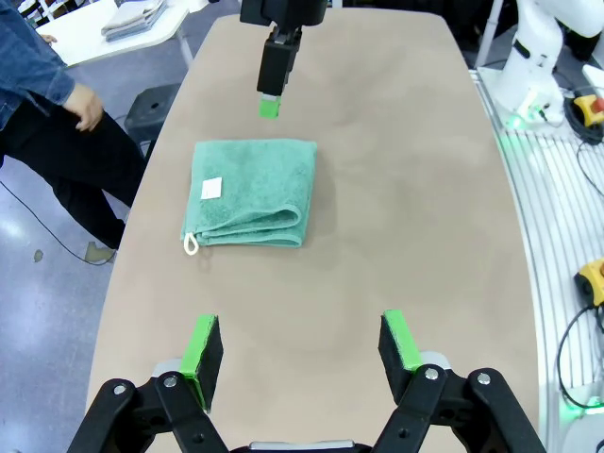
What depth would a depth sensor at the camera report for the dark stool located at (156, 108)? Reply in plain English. Approximately 51.6 inches.
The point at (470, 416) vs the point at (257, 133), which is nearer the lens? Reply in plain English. The point at (470, 416) is nearer.
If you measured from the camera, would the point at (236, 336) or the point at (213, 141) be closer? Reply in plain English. It looks like the point at (236, 336) is nearer.
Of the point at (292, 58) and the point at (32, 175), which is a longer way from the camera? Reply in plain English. The point at (32, 175), by depth.
